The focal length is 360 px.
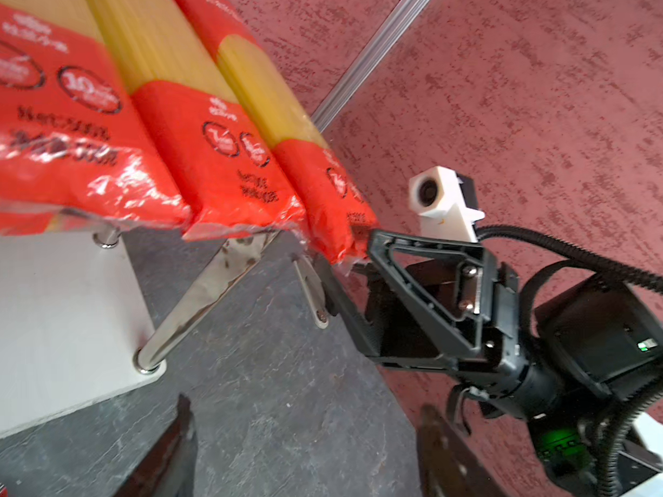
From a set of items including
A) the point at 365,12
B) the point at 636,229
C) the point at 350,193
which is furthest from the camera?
the point at 365,12

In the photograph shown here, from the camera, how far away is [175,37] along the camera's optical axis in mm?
191

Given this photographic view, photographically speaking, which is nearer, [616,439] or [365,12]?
[616,439]

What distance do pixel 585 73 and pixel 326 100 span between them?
0.496 meters

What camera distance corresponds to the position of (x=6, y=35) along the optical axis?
0.102 m

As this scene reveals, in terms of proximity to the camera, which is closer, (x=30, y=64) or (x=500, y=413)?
(x=30, y=64)

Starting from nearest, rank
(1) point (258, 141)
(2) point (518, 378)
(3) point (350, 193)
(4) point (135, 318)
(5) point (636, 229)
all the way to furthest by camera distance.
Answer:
(1) point (258, 141) → (3) point (350, 193) → (2) point (518, 378) → (4) point (135, 318) → (5) point (636, 229)

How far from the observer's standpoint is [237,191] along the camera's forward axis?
0.162 metres

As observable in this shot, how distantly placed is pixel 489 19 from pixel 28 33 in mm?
778

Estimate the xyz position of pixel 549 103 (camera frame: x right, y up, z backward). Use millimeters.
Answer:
(384, 244, -659)

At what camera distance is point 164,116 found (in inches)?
5.99

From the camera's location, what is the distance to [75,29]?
13.2cm

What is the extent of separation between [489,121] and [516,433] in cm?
56.2

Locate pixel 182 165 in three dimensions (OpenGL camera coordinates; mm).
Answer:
(-62, 33, -146)

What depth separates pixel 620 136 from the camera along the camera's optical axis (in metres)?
0.619

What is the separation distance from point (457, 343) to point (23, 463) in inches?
15.97

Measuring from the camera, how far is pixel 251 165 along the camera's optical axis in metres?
0.183

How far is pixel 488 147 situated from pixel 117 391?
2.302 ft

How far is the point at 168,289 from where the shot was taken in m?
0.547

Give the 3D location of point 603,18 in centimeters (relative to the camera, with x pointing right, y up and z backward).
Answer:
(44.5, 35.6, -60.7)

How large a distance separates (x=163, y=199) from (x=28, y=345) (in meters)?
0.322

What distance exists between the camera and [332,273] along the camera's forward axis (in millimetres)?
250

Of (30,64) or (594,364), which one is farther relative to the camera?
(594,364)
